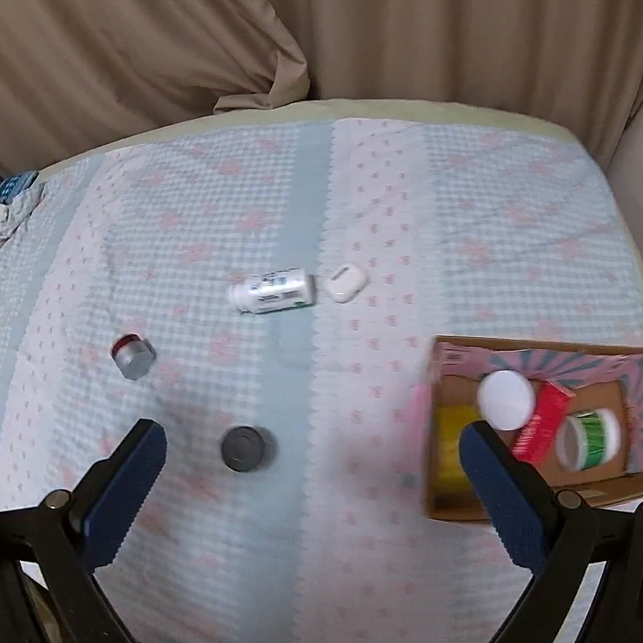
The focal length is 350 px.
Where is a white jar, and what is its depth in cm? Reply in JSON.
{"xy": [282, 289], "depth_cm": 42.2}
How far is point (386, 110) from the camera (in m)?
0.61
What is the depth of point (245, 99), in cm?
69.8
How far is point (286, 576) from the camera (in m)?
0.31
